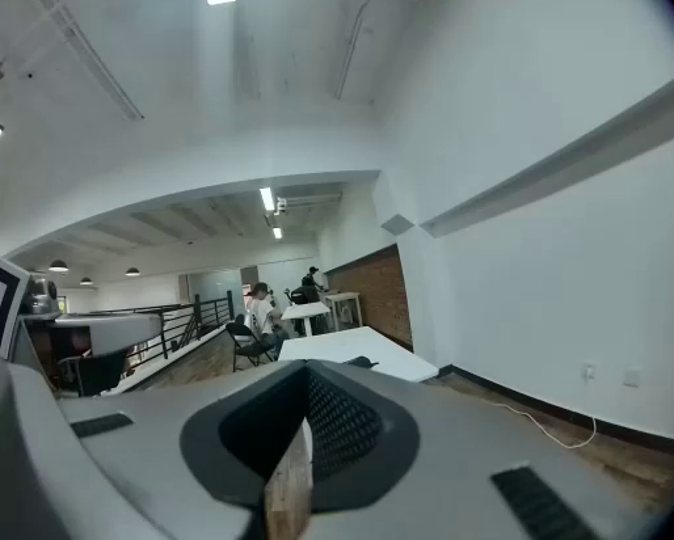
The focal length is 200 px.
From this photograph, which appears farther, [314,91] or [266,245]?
[266,245]

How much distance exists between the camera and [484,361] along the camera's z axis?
1.288 m

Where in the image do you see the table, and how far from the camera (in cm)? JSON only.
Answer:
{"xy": [396, 365], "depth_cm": 74.4}

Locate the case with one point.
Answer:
(359, 361)

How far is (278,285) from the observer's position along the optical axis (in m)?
4.681

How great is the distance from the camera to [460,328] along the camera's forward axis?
1.501 metres

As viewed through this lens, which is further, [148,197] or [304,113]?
[304,113]

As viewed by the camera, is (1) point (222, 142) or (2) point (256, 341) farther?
(2) point (256, 341)

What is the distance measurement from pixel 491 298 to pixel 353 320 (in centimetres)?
276.4

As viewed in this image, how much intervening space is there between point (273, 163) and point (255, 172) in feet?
0.566

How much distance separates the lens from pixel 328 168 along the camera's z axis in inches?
61.69

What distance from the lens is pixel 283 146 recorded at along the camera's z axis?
1.470 meters

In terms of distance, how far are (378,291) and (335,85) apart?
8.370 ft

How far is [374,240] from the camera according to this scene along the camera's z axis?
2.497 metres

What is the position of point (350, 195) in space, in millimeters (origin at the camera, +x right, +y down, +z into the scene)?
(220, -1104, 2850)

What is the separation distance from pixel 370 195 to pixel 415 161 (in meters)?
0.934

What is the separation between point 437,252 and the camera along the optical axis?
5.340ft

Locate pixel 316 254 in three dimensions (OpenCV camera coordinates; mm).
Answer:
(-508, -379, 4945)

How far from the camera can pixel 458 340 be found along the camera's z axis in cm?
153.7
